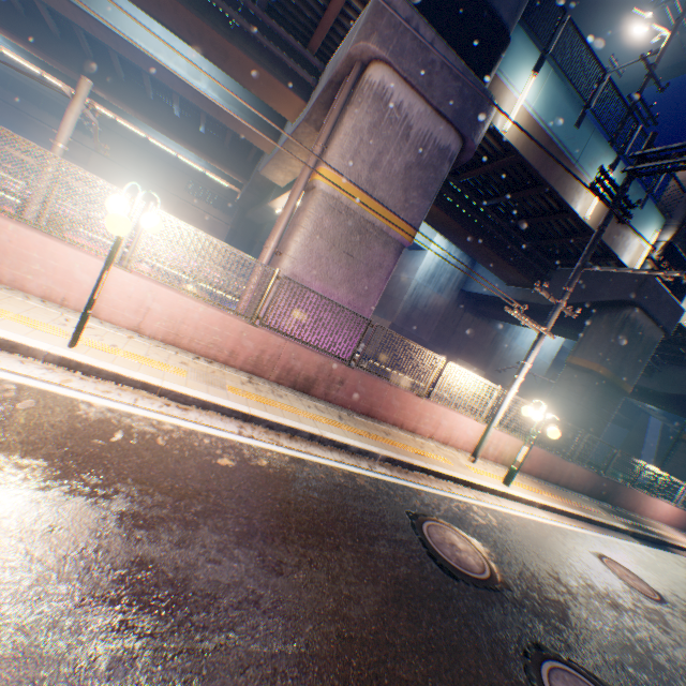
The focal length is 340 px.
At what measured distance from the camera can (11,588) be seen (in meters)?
2.01

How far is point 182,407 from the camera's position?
504cm

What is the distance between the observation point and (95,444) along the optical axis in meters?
3.48

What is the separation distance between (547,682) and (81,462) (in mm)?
4960

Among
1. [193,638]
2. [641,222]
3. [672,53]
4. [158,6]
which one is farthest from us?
[672,53]

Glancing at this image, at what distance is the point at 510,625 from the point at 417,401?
5604 mm

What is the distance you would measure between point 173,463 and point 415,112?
9.59 metres

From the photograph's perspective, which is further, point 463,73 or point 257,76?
point 257,76

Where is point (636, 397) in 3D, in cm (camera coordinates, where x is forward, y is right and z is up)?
(2523, 2157, -398)

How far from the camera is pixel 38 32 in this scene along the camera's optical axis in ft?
66.7

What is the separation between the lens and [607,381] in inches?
591

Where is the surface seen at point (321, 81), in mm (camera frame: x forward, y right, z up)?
(10867, -696, 8269)

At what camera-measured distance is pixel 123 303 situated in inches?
244

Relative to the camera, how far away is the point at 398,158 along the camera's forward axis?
8.97 metres

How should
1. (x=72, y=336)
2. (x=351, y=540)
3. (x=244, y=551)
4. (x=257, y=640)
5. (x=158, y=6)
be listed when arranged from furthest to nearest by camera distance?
(x=158, y=6)
(x=72, y=336)
(x=351, y=540)
(x=244, y=551)
(x=257, y=640)

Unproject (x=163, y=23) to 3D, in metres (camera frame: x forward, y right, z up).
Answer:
(11.11, -5.82, 10.36)

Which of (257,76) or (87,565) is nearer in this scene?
(87,565)

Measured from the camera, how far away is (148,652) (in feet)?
6.70

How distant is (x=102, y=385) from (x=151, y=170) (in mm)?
47149

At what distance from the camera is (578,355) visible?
15367 mm

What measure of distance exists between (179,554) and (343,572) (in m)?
1.61

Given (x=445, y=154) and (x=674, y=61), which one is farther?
(x=674, y=61)

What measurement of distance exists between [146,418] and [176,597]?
97.9 inches
